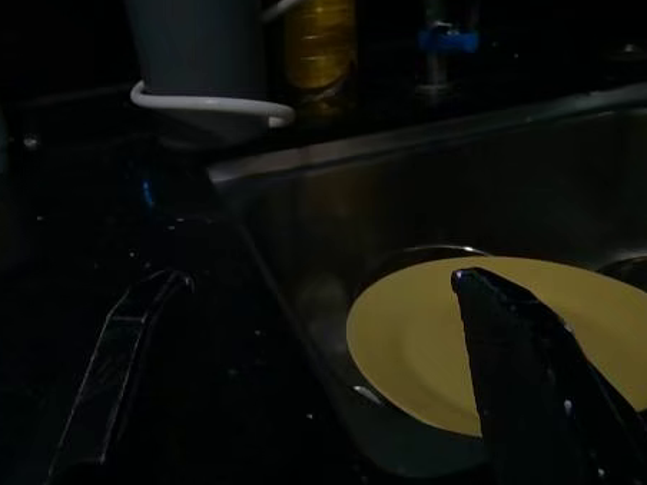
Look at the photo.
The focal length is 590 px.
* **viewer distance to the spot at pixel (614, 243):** 636 mm
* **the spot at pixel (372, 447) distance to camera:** 180 mm
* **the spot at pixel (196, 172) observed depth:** 458 mm
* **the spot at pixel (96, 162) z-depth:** 506 mm
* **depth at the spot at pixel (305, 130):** 552 mm
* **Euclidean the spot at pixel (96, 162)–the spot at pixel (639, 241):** 549 mm
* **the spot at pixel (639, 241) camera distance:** 632 mm
